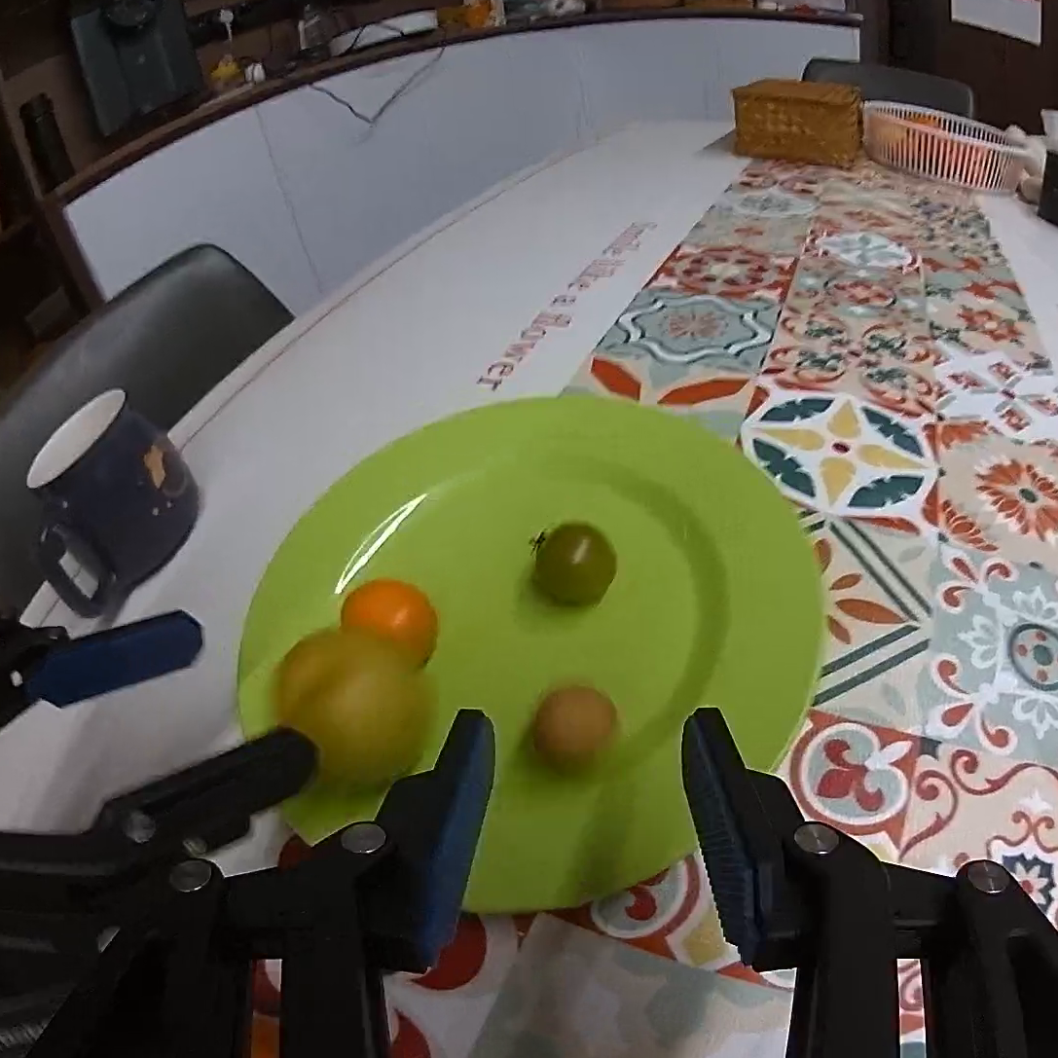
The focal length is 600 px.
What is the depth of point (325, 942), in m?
0.056
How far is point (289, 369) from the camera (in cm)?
39.1
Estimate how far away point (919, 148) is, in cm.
54.2
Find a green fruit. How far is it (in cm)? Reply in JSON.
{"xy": [576, 564], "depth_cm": 20.7}
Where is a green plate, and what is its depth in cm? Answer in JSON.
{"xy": [711, 607], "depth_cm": 20.6}
